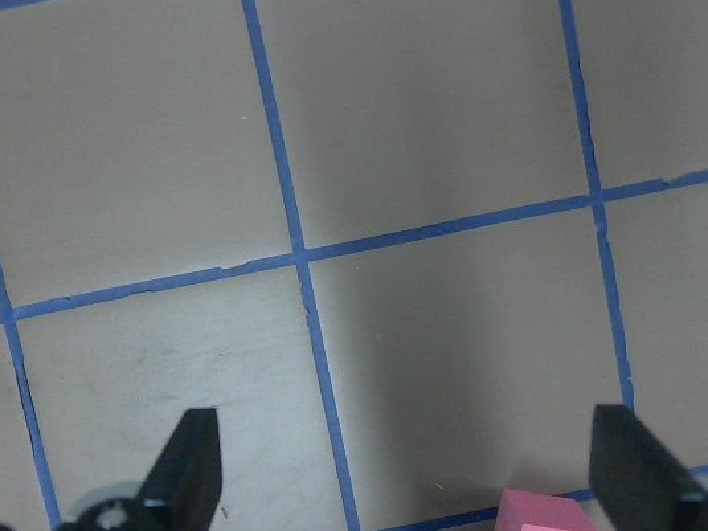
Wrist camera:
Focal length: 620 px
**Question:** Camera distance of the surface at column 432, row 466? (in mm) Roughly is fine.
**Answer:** 504 mm

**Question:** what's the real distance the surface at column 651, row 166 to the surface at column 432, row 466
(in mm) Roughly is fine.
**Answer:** 297 mm

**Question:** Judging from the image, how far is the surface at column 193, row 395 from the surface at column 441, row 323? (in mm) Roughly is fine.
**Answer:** 207 mm

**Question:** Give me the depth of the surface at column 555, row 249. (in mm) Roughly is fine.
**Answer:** 490 mm

